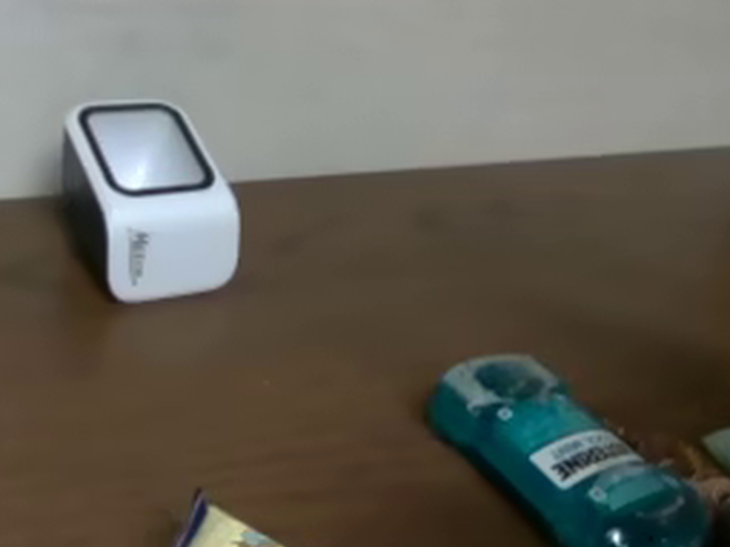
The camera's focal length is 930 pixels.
Quick one: depth of the scanner at pixel x=150, y=204?
A: 0.859 m
B: 0.543 m

B: 0.543 m

What distance is point x=313, y=170 from the camera at?
A: 1.613 m
B: 0.785 m

B: 0.785 m

point x=164, y=196 vs point x=396, y=101, which is further away
A: point x=396, y=101
B: point x=164, y=196

A: point x=396, y=101

How much distance separates the camera from point x=699, y=410?
A: 0.590 m
B: 0.274 m

A: 0.590 m

how far is point x=95, y=158 from the scanner at pixel x=150, y=204 in real life
A: 0.012 m
B: 0.024 m
C: 0.049 m
D: 0.006 m

C: 0.049 m

Let me know the depth of point x=24, y=313.
A: 0.528 m
B: 0.333 m

A: 0.528 m

